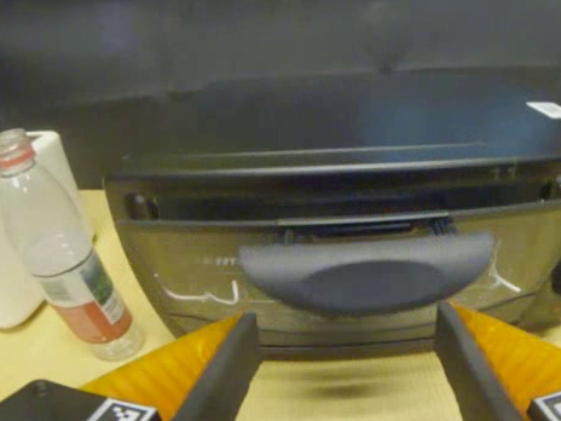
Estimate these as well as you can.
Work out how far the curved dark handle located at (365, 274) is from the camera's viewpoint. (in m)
0.137 metres or so.
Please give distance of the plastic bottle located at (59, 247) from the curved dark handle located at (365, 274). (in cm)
They're about 23.1 centimetres apart.
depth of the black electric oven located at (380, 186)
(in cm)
That's 20.2 centimetres.
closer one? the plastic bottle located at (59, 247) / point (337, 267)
Going with point (337, 267).
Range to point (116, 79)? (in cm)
Roughly 53.5 centimetres from the viewpoint.
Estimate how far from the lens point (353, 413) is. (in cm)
It's about 26.7 centimetres away.
